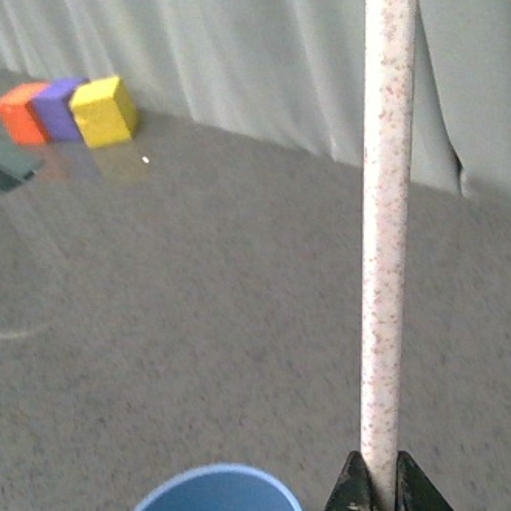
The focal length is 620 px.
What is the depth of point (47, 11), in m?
0.881
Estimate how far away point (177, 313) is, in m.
0.513
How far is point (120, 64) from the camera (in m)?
0.838
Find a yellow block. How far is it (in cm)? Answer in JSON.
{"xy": [102, 109], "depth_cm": 78.6}
